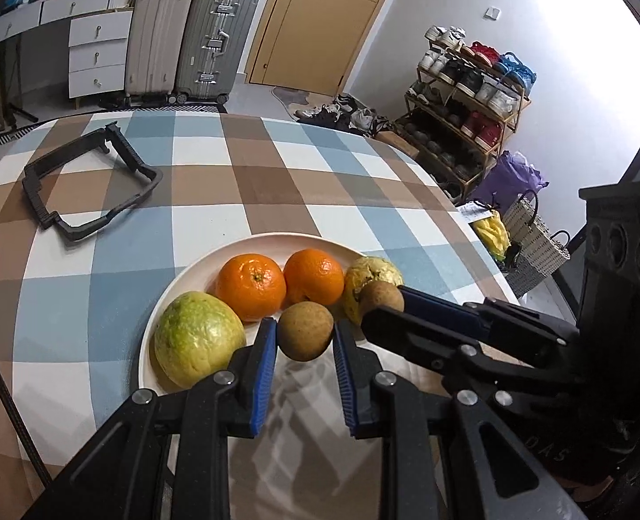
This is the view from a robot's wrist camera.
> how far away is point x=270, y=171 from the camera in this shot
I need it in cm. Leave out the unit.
28.5
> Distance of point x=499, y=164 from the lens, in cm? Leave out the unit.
108.0
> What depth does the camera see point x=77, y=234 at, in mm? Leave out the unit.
134
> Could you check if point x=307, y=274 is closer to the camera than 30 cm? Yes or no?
yes
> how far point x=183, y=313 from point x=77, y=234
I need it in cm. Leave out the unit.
12.1
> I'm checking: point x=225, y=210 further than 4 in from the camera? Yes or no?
yes
